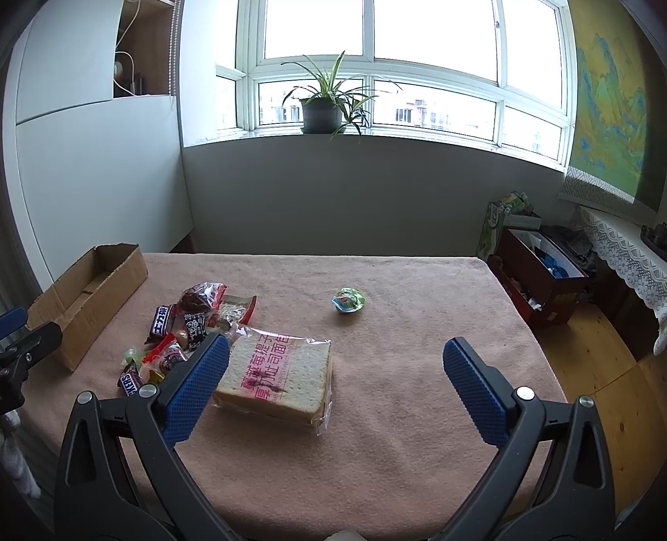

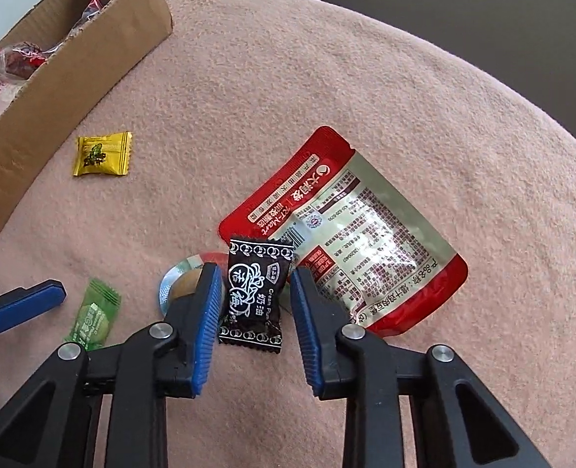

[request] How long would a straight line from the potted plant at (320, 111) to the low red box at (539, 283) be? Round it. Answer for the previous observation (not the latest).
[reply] That's roughly 82 centimeters.
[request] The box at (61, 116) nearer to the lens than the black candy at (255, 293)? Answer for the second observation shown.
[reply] no
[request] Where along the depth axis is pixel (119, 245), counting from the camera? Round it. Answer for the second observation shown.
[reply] It's roughly 15 centimeters from the lens.
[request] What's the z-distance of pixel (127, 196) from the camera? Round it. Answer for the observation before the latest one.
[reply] It's about 51 centimeters away.
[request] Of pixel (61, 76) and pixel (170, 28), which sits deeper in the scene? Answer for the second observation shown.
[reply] Pixel (170, 28) is more distant.
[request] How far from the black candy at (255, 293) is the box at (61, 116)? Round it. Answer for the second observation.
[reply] 18 centimeters
